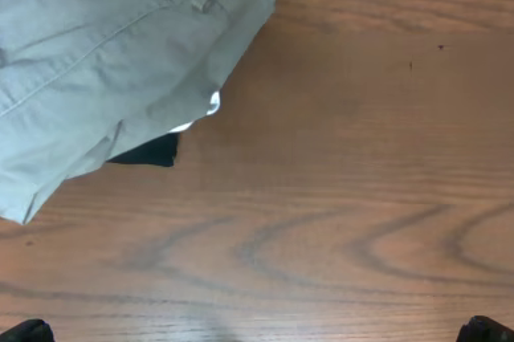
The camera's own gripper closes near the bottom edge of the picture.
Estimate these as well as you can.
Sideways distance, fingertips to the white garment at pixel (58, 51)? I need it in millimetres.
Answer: For the white garment at pixel (58, 51): 129 mm to the left.
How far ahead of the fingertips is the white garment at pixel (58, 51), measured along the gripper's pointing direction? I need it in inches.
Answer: Roughly 8.6 in.
